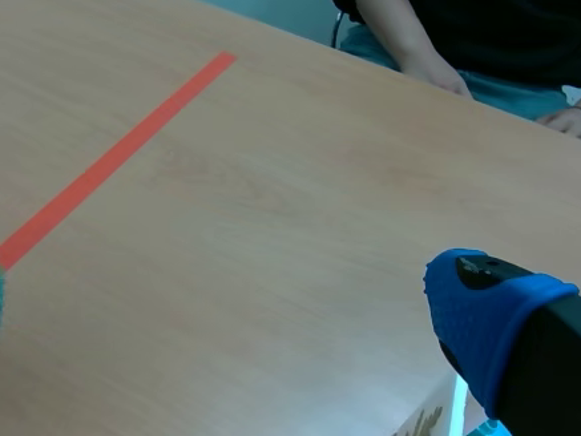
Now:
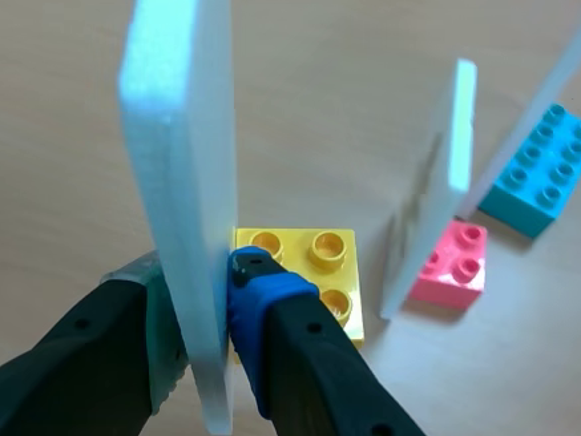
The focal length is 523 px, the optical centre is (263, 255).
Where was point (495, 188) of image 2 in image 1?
[477, 431]
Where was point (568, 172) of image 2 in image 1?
hidden
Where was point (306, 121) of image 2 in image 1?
[338, 343]
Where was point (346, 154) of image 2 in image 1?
[366, 377]
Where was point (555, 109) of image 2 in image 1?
hidden
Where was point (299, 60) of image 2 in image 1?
[338, 290]
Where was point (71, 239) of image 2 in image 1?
[151, 412]
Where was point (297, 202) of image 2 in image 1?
[325, 411]
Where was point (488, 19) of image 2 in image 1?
hidden
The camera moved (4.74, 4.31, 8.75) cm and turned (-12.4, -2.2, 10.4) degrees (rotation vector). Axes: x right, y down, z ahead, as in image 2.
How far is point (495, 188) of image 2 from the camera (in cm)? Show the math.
In image 1: (477, 431)
Lens distortion: small
Corrected for the turn = (477, 431) rotated by (12.4, 2.2, -10.4) degrees = (509, 273)
Disparity in y = 273 − 188 = 85 px
Pixels from centre = 273 − 255 = 18 px
Depth = (focal length × move down − pixels from centre × move ahead) / disparity = (523 × 4.31 − 18 × 8.75) / 85 = (2254.13 − 157.5) / 85 = 2096.63 / 85 = 24.7 cm
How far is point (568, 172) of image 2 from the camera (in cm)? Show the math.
In image 1: hidden, so can't triangulate
Depth ≈ 23.8 cm
